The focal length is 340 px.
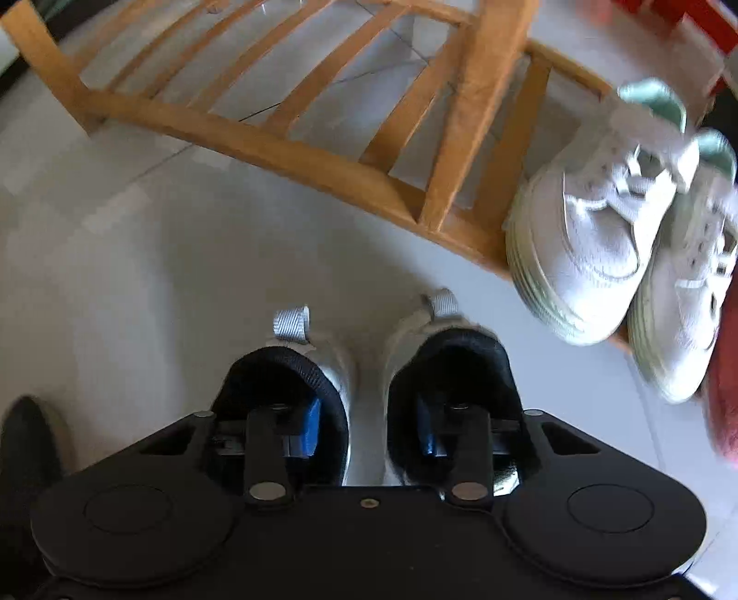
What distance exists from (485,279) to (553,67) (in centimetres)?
19.8

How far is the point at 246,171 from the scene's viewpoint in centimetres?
22.0

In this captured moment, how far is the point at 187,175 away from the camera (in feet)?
0.725

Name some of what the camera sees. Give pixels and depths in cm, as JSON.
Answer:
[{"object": "wooden shoe rack", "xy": [295, 152], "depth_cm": 17.4}]

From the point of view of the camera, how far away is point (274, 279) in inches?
8.08

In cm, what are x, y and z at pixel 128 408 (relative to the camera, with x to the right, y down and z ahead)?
(-16.3, 6.9, 18.5)

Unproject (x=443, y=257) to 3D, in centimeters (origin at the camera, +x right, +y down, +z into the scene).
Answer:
(4.5, -3.0, 20.7)

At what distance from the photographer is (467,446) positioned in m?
0.069

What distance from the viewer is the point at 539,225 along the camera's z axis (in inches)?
5.18

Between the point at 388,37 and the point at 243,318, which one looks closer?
the point at 243,318

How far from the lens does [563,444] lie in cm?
6.9

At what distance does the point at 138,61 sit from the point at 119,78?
0.025 m

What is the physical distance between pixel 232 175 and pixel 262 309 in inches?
4.04

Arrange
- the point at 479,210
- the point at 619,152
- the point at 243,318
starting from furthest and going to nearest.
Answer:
the point at 243,318
the point at 479,210
the point at 619,152

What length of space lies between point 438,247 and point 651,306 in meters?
0.131

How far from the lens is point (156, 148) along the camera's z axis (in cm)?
22.7

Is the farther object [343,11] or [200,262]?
[343,11]

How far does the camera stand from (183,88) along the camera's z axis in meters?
0.228
